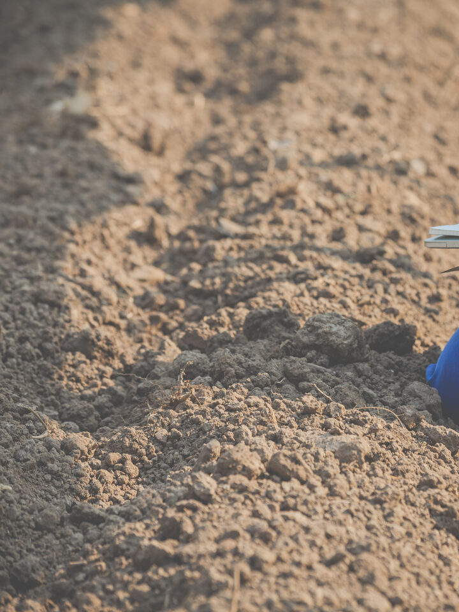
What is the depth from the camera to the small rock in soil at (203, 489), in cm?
330.4
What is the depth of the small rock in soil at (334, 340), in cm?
360.6
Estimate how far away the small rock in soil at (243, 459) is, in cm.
332.8
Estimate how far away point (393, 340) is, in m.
3.684
